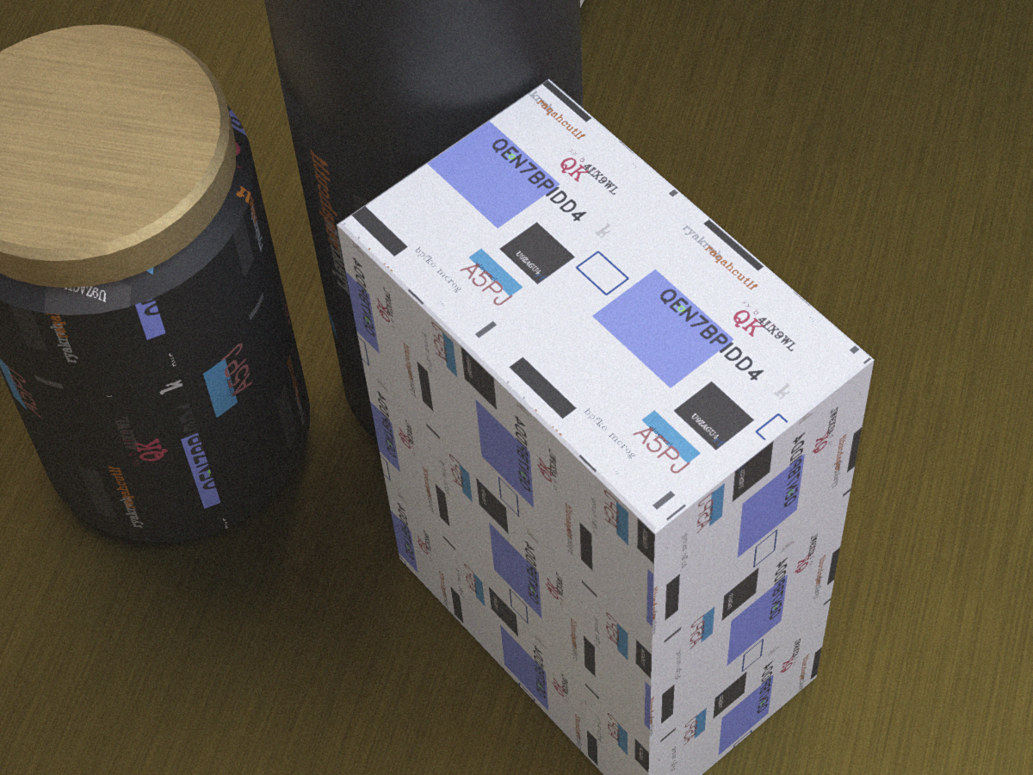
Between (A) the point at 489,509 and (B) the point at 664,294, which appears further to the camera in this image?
(A) the point at 489,509

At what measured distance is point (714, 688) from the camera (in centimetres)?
53.5

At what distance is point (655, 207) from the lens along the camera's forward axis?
0.480 meters

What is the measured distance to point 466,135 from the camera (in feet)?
1.653

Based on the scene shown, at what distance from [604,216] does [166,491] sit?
0.582ft

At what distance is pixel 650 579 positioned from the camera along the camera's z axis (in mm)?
455

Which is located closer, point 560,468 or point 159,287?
point 560,468

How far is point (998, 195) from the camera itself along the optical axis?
2.231ft

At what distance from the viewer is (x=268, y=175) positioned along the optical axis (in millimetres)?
697

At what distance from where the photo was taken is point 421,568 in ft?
1.985

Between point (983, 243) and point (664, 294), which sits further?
point (983, 243)

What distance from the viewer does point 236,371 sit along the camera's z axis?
56.7cm

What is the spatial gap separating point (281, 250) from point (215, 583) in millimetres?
119

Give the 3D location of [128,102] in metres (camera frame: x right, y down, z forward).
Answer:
(-0.096, -0.071, 0.529)

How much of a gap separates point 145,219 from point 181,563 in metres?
0.145

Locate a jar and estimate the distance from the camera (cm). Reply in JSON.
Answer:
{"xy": [141, 288], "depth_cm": 52.0}

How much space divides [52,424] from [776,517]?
0.677ft

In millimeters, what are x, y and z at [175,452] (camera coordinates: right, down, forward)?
(-93, 18, 578)
